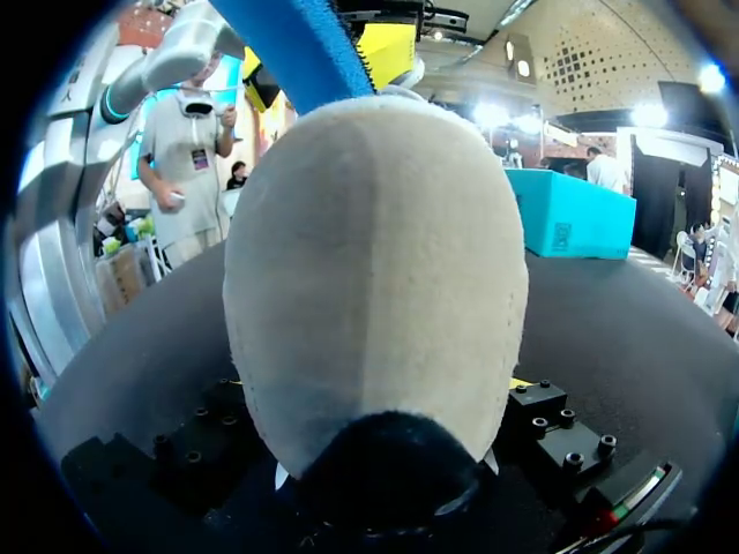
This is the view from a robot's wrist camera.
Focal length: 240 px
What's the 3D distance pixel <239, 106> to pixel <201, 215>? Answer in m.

I'd say 3.335 meters.

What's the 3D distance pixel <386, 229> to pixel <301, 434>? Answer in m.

I'd say 0.052 meters.

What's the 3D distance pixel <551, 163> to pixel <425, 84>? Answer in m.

I'd say 3.281 meters.

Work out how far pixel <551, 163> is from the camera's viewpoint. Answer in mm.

Somewhere near 3423 millimeters.

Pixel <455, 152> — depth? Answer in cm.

The camera is 4.2 centimeters from pixel <455, 152>.

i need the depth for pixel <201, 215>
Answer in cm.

That's 78.2 centimeters.

